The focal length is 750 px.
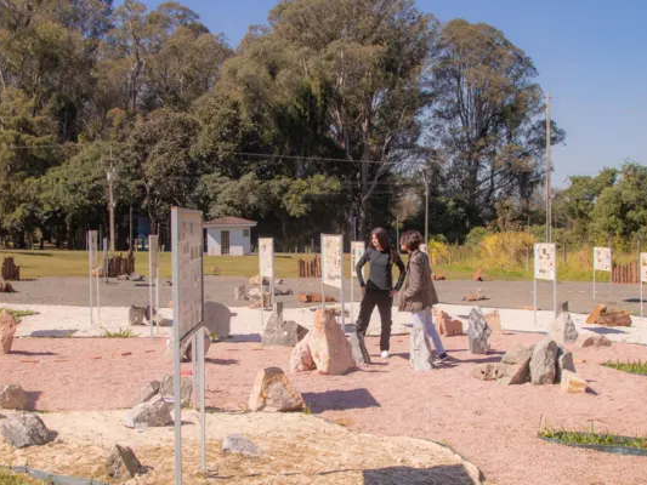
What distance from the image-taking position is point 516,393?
7.25 m

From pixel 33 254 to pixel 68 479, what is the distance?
35163 mm

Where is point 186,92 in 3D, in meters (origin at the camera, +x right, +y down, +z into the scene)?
(-9.84, -10.76, 53.70)

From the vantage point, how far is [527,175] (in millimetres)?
51133

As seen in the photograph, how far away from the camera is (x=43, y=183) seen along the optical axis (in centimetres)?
4431

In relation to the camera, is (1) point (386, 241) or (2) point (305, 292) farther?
(2) point (305, 292)

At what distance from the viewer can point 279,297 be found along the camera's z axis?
18.7 m

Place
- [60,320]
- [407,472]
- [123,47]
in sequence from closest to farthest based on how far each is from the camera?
1. [407,472]
2. [60,320]
3. [123,47]

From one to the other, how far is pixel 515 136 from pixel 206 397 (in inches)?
1897

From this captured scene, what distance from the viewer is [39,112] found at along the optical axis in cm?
5233

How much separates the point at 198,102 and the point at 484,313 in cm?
3874

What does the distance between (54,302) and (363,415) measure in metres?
12.4

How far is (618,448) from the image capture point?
210 inches

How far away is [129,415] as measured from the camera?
5.73 m

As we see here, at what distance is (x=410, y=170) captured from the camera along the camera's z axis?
51456 millimetres

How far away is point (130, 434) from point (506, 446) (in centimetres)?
275

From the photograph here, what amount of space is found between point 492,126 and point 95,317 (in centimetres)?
4276

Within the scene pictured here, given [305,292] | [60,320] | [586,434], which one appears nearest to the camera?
[586,434]

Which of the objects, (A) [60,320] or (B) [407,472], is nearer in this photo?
(B) [407,472]

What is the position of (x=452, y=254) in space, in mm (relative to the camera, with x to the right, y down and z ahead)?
(6039, 541, 34924)

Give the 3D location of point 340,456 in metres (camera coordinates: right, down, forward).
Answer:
(0.11, 1.44, 5.01)

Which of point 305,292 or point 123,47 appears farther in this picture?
point 123,47

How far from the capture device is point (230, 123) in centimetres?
4602
